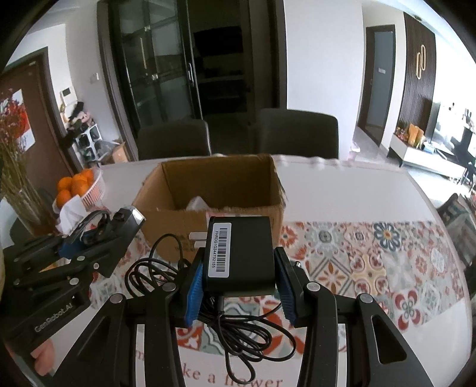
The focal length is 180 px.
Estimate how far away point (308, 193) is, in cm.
47.9
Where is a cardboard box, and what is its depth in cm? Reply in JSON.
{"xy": [233, 184], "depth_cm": 38.3}
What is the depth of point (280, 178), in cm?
53.1
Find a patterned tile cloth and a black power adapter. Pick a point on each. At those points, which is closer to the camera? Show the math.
Patterned tile cloth: pixel (359, 249), depth ≈ 33.8 cm
Black power adapter: pixel (238, 265), depth ≈ 10.0 cm
Compare the depths: 10.0 < 33.8
Closer to the camera: black power adapter
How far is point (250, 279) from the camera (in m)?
0.095
